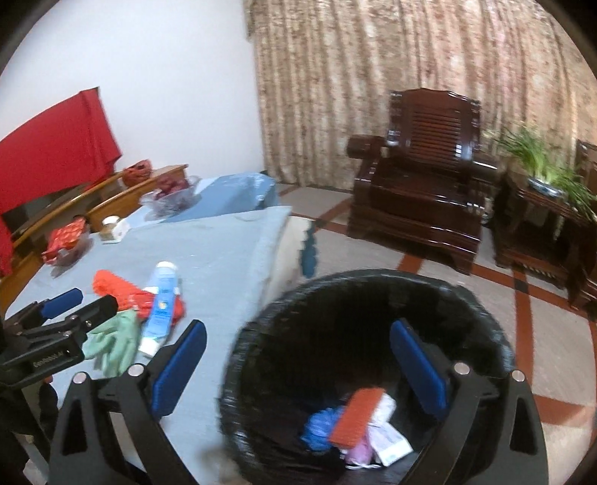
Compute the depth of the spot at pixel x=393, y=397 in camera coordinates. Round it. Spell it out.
thirty-five centimetres

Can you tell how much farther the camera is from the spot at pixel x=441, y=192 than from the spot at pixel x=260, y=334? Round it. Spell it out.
eighty-three centimetres

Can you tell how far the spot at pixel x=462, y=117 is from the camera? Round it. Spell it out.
one hundred fourteen centimetres

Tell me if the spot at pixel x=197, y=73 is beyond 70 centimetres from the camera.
yes

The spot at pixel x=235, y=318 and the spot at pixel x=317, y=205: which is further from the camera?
the spot at pixel x=317, y=205

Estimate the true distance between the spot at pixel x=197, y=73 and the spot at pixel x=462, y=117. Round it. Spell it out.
two hundred twenty-eight centimetres

